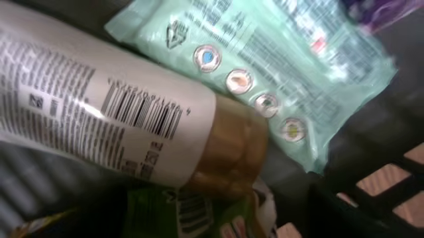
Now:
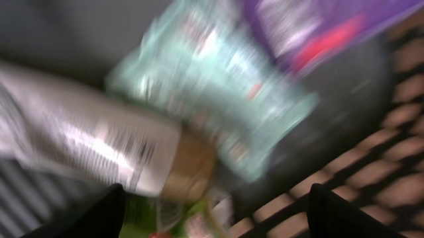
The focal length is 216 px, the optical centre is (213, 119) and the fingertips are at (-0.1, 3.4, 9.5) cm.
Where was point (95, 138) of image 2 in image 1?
[87, 104]
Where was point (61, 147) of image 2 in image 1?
[37, 115]
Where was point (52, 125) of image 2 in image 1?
[20, 79]
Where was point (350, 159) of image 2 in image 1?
out of view
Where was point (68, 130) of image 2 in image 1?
[46, 89]
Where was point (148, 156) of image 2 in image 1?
[169, 132]
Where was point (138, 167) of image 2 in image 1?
[154, 149]
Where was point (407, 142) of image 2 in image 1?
out of view
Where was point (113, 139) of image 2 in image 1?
[116, 107]
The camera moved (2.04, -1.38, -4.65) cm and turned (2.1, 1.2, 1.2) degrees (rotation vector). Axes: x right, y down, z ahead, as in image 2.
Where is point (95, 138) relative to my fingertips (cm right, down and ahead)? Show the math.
In image 1: (87, 104)
Lens distortion: small
With the camera's turn undone = (87, 104) rotated by (-2.1, -1.2, -1.2) degrees = (81, 115)
Disparity in y = 115 − 138 = -23 px
Pixels from centre = 115 − 119 = -4 px
Depth = (focal length × move down − pixels from centre × move ahead) ÷ disparity = (216 × (-1.38) − (-4) × (-4.65)) ÷ (-23) = (-298.08 − 18.6) ÷ (-23) = -316.68 ÷ (-23) = 13.8 cm
Right of the camera = (x − centre x) × depth ÷ focal length = (95 − 213) × 13.8 ÷ 216 = -7.5 cm
Down from the camera = (y − centre y) × depth ÷ focal length = (138 − 119) × 13.8 ÷ 216 = 1.2 cm
Offset = (right, down, depth) − fingertips = (-7.5, 1.2, 13.8) − (-0.1, 3.4, 9.5) = (-7.4, -2.2, 4.3) cm
Would the fingertips close on that exact spot? no
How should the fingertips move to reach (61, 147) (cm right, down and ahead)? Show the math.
In image 1: (37, 115)
Lens distortion: small
With the camera's turn undone = (37, 115) rotated by (-2.1, -1.2, -1.2) degrees = (29, 127)
Disparity in x = 29 − 61 = -32 px
Pixels from centre = 29 − 213 = -184 px
Depth = (focal length × move right − pixels from centre × move ahead) ÷ disparity = (216 × 2.04 − (-184) × (-4.65)) ÷ (-32) = (440.64 − 855.6) ÷ (-32) = -414.96 ÷ (-32) = 13.0 cm
Right of the camera = (x − centre x) × depth ÷ focal length = (61 − 213) × 13.0 ÷ 216 = -9.1 cm
Down from the camera = (y − centre y) × depth ÷ focal length = (147 − 119) × 13.0 ÷ 216 = 1.7 cm
Offset = (right, down, depth) − fingertips = (-9.1, 1.7, 13.0) − (-0.1, 3.4, 9.5) = (-9.0, -1.7, 3.5) cm
Would the fingertips close on that exact spot? no
